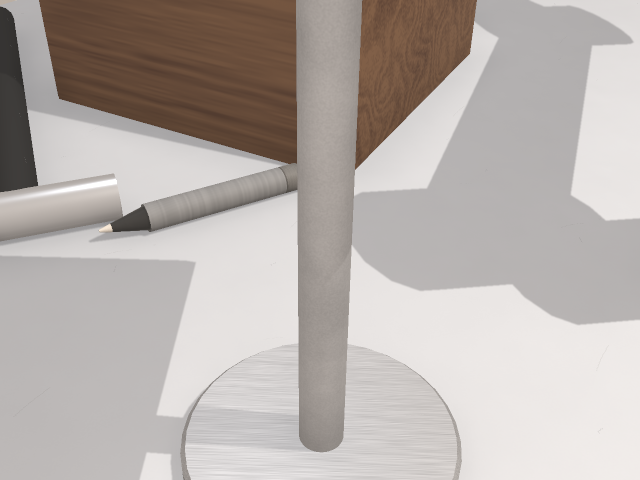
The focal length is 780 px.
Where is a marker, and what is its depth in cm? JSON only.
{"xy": [207, 200], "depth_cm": 44.7}
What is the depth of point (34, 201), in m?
0.424
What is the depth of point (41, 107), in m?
0.571
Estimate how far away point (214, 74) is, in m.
0.499
